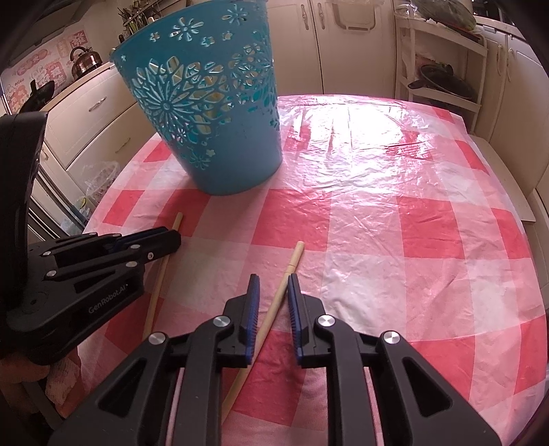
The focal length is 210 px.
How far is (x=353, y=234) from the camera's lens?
0.143 m

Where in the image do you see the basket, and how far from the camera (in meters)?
(213,103), 0.114 meters

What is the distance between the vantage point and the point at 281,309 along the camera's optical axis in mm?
123

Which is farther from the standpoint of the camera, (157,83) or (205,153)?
(205,153)

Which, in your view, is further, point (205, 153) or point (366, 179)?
point (366, 179)

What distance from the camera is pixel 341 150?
0.198 metres

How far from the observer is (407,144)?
187 millimetres

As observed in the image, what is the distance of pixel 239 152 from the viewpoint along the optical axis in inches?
6.10

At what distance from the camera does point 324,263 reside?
0.135 meters

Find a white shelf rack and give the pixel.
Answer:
(446, 62)

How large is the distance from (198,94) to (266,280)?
0.422ft

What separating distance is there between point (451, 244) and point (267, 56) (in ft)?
0.631

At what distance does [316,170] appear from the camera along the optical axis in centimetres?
18.8

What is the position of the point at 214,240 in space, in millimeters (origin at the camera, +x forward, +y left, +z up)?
(163, 48, -8)

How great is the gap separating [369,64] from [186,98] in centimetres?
102.1

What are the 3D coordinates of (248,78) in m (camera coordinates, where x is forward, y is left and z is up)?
(0.112, 0.017, 0.100)

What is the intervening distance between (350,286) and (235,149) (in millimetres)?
127

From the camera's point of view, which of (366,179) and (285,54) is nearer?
(366,179)

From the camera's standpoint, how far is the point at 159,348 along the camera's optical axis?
0.058 meters
